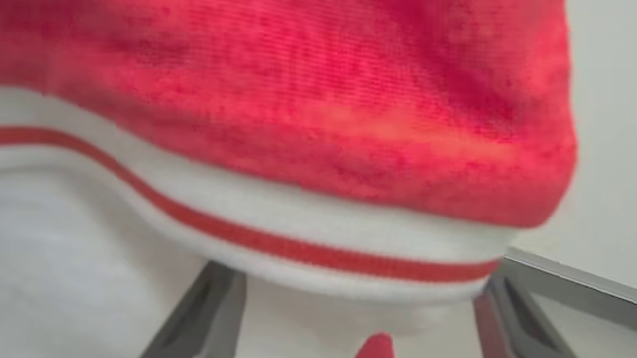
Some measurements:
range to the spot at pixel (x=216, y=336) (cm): 8.9
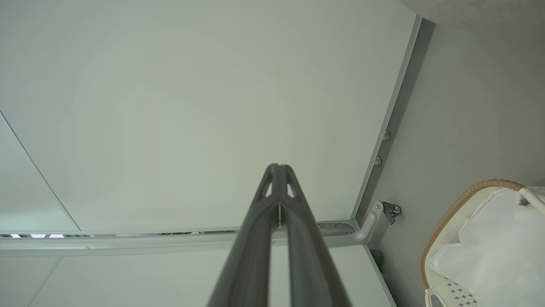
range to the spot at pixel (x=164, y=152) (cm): 66.2
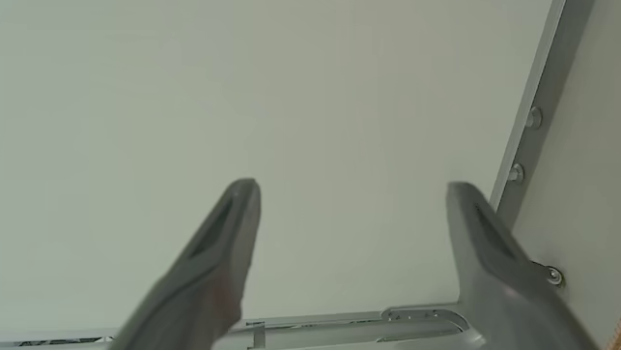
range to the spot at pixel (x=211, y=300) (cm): 8.3
